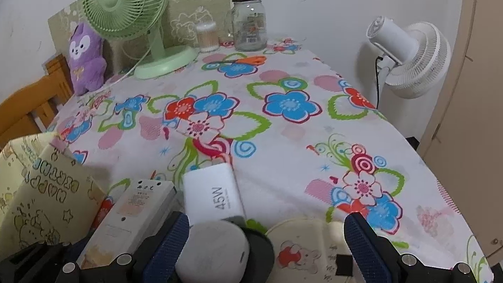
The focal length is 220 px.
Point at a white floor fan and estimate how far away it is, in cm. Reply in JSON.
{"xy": [417, 53], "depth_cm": 47.9}
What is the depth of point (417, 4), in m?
0.542
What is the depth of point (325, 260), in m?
0.141
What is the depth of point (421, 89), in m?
0.491
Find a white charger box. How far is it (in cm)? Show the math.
Location: (211, 196)
Endpoints: (184, 207), (239, 193)
Size in the image = sqrt((239 - 184)**2 + (207 - 193)**2) = 57 px
Actual size ~ 4.6 cm
Depth = focal length * actual size / size in the image = 220 * 4.6 / 57 = 17.8 cm
